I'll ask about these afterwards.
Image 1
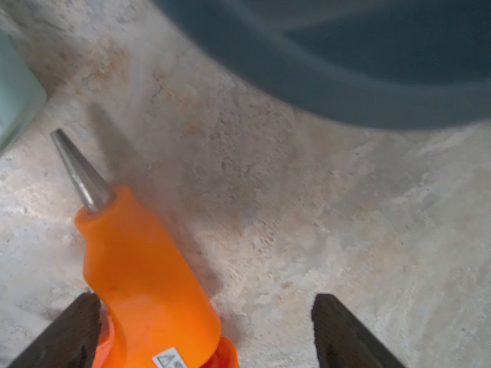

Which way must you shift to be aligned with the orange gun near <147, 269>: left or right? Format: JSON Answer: {"value": "left"}
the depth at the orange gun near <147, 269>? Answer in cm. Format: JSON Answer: {"value_cm": 9.0}
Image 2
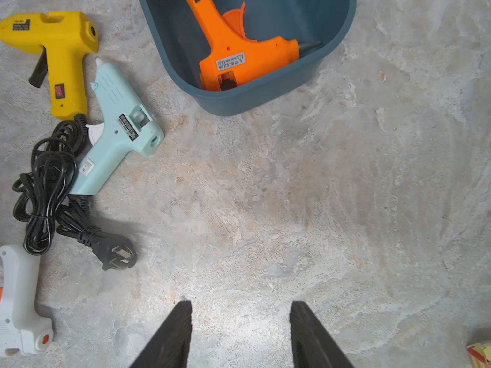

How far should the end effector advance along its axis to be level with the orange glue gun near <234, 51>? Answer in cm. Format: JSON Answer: {"value_cm": 18.8}
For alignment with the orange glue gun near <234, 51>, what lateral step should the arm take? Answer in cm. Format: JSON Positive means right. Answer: {"right_cm": -0.8}
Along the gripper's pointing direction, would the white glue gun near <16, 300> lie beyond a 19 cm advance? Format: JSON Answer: {"value": false}
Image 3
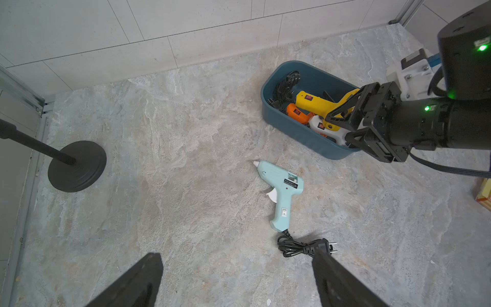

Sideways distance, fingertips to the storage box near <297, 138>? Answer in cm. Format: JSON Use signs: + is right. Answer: {"right_cm": 13.3}
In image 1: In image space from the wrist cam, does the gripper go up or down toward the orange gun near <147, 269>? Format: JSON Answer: {"value": "up"}
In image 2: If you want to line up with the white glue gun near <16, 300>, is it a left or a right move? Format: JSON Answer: {"value": "left"}
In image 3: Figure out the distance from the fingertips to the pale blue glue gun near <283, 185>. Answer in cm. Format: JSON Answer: {"value_cm": 25.5}
